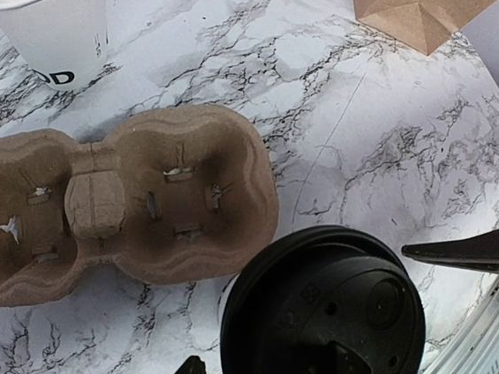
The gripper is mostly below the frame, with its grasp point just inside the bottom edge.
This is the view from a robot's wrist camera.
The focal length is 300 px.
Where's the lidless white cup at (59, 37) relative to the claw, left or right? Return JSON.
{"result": "left"}
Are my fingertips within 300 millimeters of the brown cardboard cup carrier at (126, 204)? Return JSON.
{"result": true}
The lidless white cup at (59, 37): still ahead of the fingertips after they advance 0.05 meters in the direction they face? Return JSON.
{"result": true}
